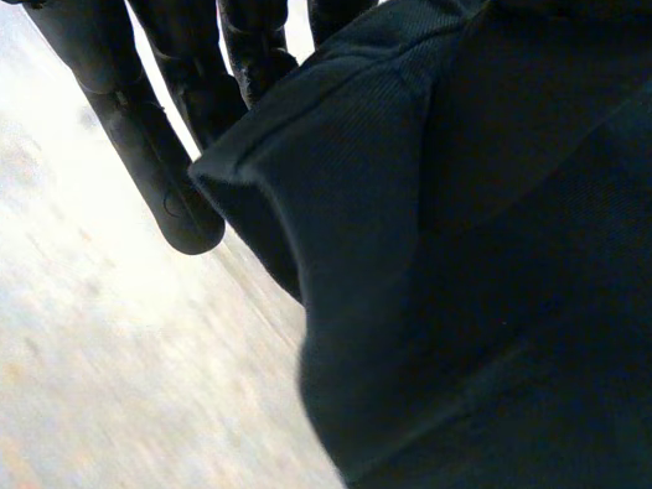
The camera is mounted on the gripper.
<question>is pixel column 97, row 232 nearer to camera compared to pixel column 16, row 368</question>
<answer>Nope.</answer>
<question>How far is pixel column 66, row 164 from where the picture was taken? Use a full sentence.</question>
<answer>Pixel column 66, row 164 has a depth from the camera of 29.5 inches.</answer>
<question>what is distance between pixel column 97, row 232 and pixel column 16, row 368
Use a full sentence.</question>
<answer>The distance from pixel column 97, row 232 to pixel column 16, row 368 is 8.2 inches.</answer>
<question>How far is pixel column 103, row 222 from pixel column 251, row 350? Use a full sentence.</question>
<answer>The vector from pixel column 103, row 222 to pixel column 251, row 350 has a length of 11.6 inches.</answer>
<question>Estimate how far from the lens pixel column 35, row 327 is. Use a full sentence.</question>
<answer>From the lens, pixel column 35, row 327 is about 24.9 inches away.</answer>
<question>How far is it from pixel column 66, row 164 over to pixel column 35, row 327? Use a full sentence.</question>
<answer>A straight line from pixel column 66, row 164 to pixel column 35, row 327 would be 10.4 inches long.</answer>
